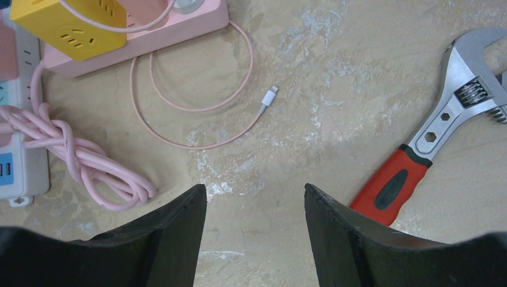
If you push the pink plug at (141, 14) sideways from its right side, as seen from the camera, does it move toward the gripper or away from the gripper? -> Away from the gripper.
If a reach ended at the white power strip at (23, 162) instead of the pink plug at (141, 14), which way must the arm go to fix it, right or left? -> Right.
